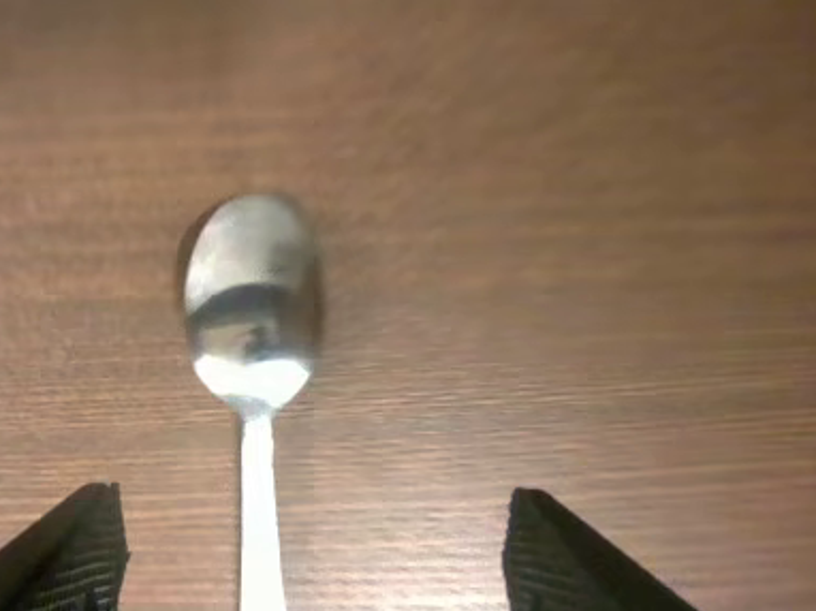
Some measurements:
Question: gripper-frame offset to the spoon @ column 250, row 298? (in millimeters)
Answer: Left 17 millimeters, down 21 millimeters, forward 109 millimeters.

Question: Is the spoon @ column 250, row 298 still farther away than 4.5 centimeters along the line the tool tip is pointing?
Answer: Yes.

